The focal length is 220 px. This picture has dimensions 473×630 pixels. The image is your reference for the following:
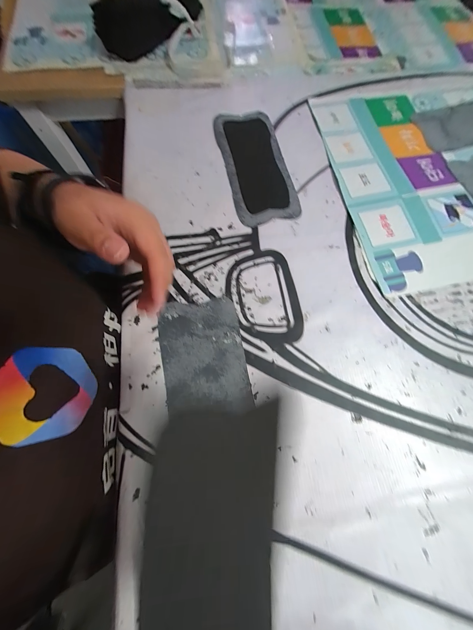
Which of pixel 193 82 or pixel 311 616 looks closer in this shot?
pixel 311 616

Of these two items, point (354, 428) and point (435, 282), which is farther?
point (435, 282)

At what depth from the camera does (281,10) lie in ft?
1.481

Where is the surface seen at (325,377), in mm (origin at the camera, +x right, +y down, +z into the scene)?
(107, 76, 261)

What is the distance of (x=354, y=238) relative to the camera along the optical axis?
31.7 centimetres

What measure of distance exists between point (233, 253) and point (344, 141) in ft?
0.908

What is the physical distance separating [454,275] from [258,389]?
31.6cm

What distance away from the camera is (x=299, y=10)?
44.7 centimetres

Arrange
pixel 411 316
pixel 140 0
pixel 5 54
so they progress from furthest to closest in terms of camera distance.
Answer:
pixel 5 54 > pixel 140 0 > pixel 411 316

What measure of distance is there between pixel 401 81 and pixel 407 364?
20.69 inches

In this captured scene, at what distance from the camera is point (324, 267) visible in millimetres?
301

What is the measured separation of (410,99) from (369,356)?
1.580 feet

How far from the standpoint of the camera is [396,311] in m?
0.289

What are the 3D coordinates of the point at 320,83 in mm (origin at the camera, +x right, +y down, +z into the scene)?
(151, -419, 393)

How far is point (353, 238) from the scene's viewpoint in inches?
12.46

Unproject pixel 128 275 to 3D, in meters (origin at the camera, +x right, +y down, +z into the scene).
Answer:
(-0.142, -0.052, 0.286)

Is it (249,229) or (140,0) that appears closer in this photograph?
(249,229)

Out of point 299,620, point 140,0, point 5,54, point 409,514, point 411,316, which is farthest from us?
point 5,54

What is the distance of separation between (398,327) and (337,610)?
297mm

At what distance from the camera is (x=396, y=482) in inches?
9.24

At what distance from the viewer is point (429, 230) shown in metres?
0.317

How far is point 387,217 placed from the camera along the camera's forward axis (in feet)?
1.055

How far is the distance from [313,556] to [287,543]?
0.030 m
